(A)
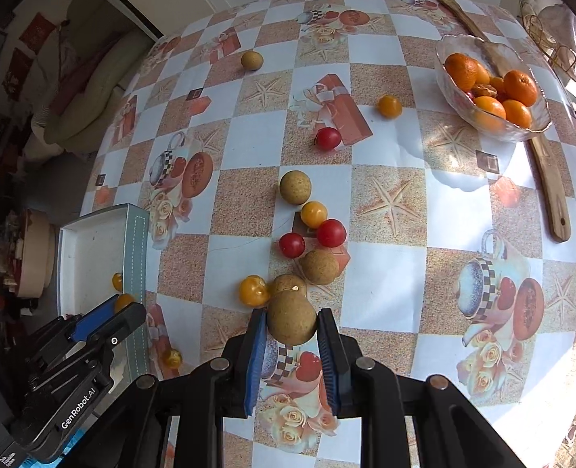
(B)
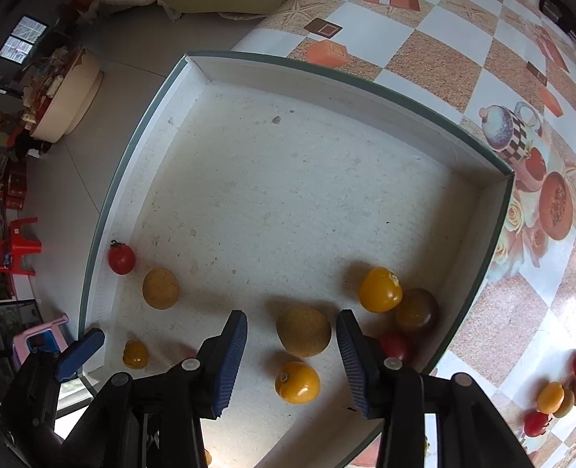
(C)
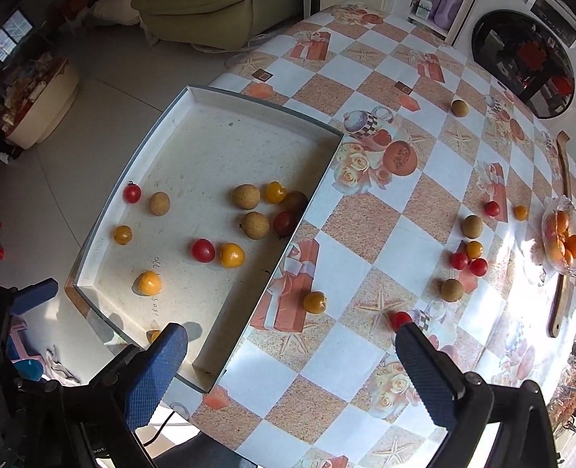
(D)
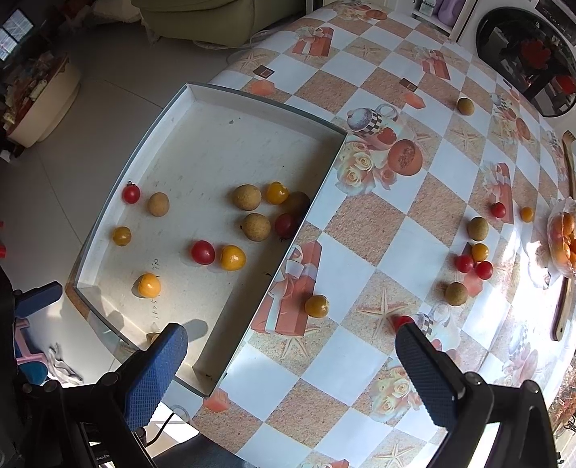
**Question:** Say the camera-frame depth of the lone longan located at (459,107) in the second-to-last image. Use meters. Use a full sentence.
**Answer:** The depth of the lone longan located at (459,107) in the second-to-last image is 0.26 m.

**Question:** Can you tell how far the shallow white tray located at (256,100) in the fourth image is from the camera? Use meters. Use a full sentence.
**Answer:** The camera is separated from the shallow white tray located at (256,100) in the fourth image by 0.25 m.

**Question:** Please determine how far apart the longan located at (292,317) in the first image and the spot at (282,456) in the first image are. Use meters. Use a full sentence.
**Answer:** The spot at (282,456) in the first image lies at a distance from the longan located at (292,317) in the first image of about 0.18 m.

